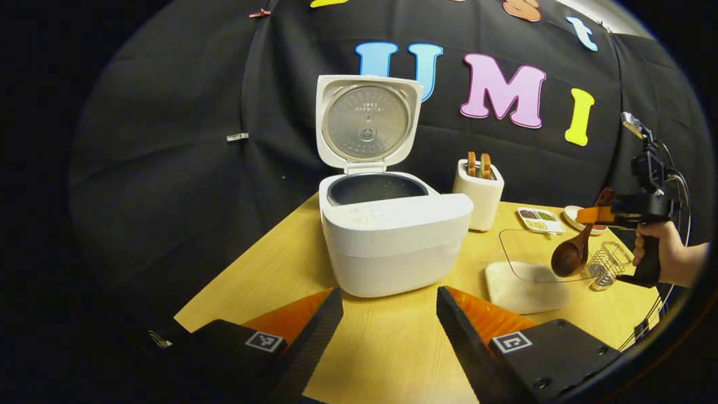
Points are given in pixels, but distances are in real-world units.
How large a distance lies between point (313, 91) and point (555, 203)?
3.702 ft

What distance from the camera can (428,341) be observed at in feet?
0.82

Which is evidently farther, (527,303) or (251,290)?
(251,290)

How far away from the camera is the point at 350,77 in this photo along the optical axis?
37.0 cm

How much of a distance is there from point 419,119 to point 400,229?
593 mm

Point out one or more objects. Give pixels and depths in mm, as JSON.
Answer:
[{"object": "rice cooker", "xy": [396, 236], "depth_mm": 258}, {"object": "table", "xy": [385, 351], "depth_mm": 240}]

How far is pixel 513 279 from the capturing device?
1.050 ft

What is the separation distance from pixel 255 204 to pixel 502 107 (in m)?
1.12

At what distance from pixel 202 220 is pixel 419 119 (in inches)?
36.47

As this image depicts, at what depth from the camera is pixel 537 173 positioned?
2.054 ft

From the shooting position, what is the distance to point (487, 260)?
0.41 metres

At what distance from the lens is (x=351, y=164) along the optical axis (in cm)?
50.4

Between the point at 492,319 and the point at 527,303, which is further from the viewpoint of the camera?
the point at 527,303

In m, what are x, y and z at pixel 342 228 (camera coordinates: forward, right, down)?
(0.256, -0.020, 0.036)

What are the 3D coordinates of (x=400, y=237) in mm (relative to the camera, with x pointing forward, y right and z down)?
(260, 50, 49)

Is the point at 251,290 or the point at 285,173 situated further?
the point at 285,173

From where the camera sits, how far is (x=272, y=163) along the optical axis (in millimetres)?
885

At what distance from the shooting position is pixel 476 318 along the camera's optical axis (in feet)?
0.30
